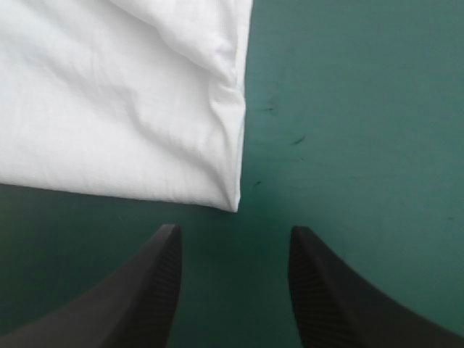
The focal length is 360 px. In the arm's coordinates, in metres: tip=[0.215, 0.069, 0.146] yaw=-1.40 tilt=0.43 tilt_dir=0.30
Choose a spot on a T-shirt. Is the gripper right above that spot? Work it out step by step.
T-shirt: at (228, 194)
Spot straight below the gripper: (240, 225)
Offset right in the picture ≈ -0.006 m
Offset up in the picture ≈ 0.017 m
Picture right, in the arm's axes = (cos(yaw), sin(yaw)) = (cos(-1.40), sin(-1.40)) = (0.170, -0.985)
Picture up, in the arm's axes = (-sin(yaw), cos(yaw)) = (0.985, 0.170)
Move = offset right × picture right + offset up × picture up = -0.006 × (0.170, -0.985) + 0.017 × (0.985, 0.170) = (0.016, 0.009) m
Target = tip + move = (0.215, 0.069) + (0.016, 0.009) = (0.231, 0.078) m
Distance to move = √(0.016² + 0.009²) = 0.018 m
Lined up (within 0.02 m)? 0.018 < 0.02, so yes
